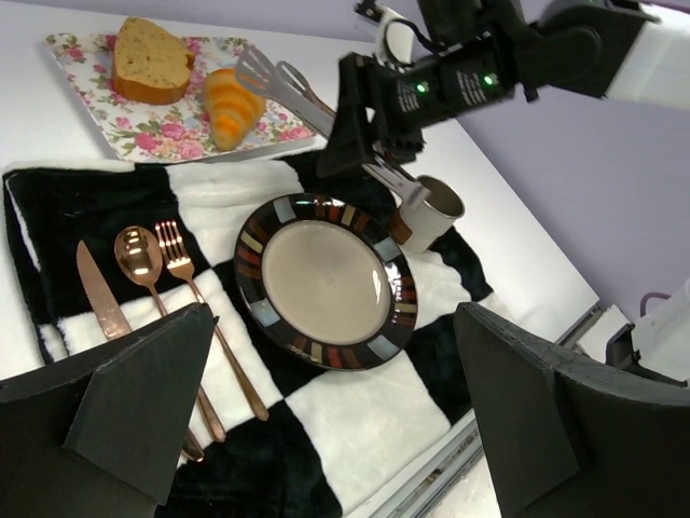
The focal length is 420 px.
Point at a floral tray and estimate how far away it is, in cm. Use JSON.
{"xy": [162, 127], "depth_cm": 50.8}
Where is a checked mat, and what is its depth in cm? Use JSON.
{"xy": [65, 216], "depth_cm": 37.8}
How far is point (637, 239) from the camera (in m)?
0.744
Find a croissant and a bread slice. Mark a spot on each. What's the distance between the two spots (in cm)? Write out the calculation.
Croissant: pixel (232, 106), depth ≈ 53.2 cm
Bread slice: pixel (151, 63), depth ≈ 52.0 cm
Offset in the image plane ≈ 11.0 cm
Depth offset = 53.2 - 52.0 = 1.2 cm
Distance = sqrt(offset in the image plane^2 + depth offset^2) = sqrt(11.0^2 + 1.2^2) = 11.1 cm
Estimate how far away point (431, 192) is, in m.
0.570
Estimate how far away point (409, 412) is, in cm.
44.6
